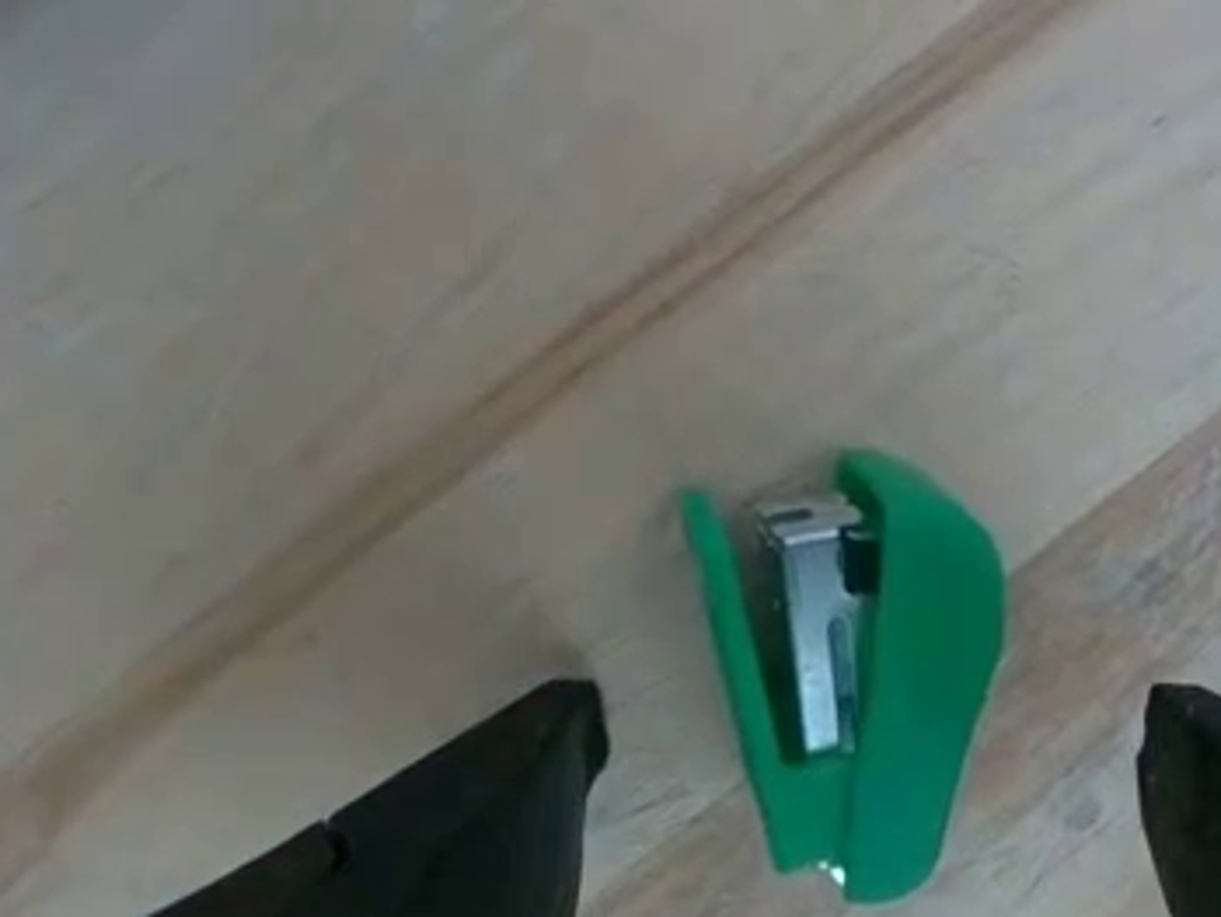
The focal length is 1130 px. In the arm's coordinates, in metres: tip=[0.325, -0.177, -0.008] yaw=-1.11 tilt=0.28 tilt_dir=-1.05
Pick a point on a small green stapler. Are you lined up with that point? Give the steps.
Small green stapler: at (852, 671)
Spot straight below the gripper: (853, 718)
Gap right in the picture: about -0.005 m
Gap up in the picture: about 0.010 m
Picture right, in the arm's axes = (cos(yaw), sin(yaw)) = (cos(-1.11), sin(-1.11)) = (0.445, -0.896)
Picture up, in the arm's axes = (-sin(yaw), cos(yaw)) = (0.896, 0.445)
Move = gap right * picture right + gap up * picture up = -0.005 * (0.445, -0.896) + 0.010 * (0.896, 0.445) = (0.007, 0.009) m
Target = tip + move = (0.325, -0.177) + (0.007, 0.009) = (0.332, -0.168) m
Distance to move = sqrt(0.007^2 + 0.009^2) = 0.011 m
Lined up (within 0.02 m)? 0.011 < 0.02, so yes
